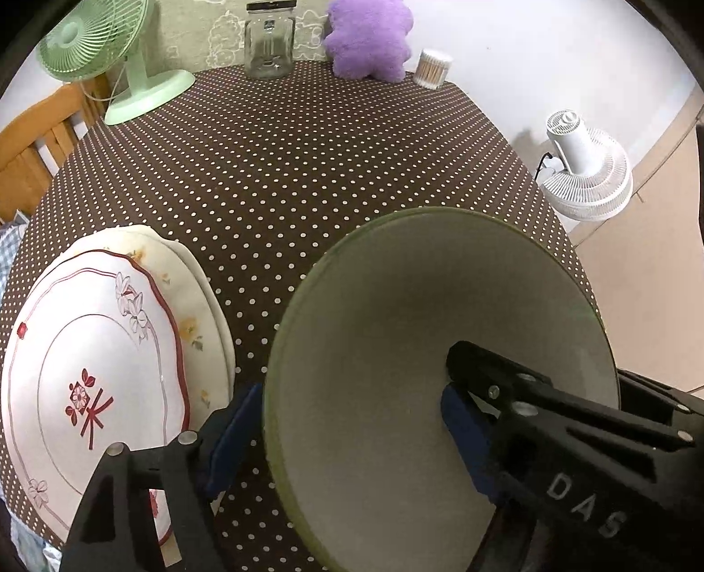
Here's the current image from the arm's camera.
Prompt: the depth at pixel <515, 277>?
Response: 98 millimeters

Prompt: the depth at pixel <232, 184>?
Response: 206 millimeters

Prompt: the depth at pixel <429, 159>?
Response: 265 millimeters

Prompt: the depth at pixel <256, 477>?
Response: 118 millimeters

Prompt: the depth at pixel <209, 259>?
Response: 172 millimeters

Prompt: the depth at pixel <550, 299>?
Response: 93 millimeters

